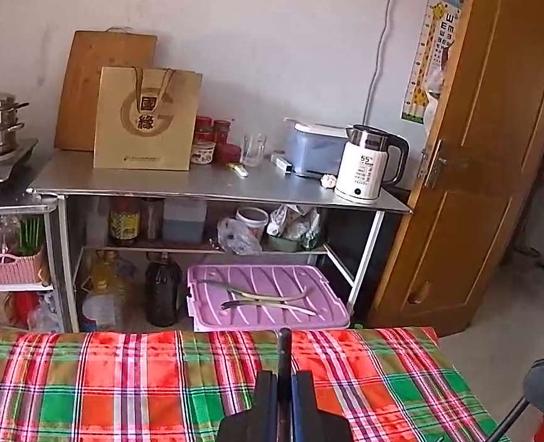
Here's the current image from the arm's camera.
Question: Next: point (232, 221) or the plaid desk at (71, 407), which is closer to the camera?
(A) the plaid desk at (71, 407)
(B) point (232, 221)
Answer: A

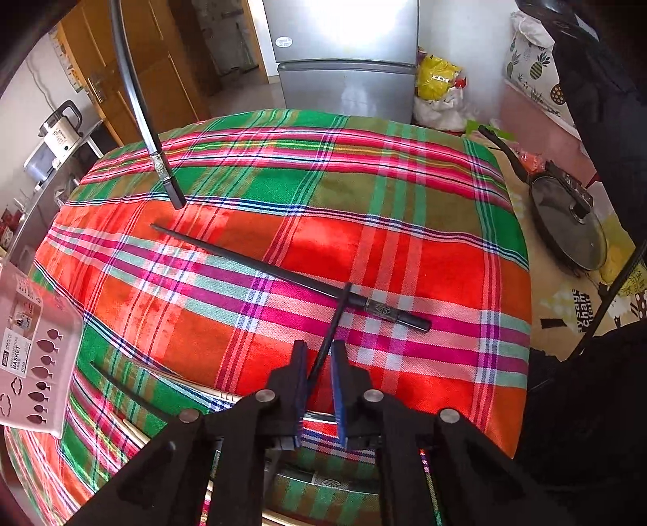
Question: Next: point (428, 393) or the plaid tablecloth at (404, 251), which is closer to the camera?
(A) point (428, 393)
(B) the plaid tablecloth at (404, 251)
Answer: A

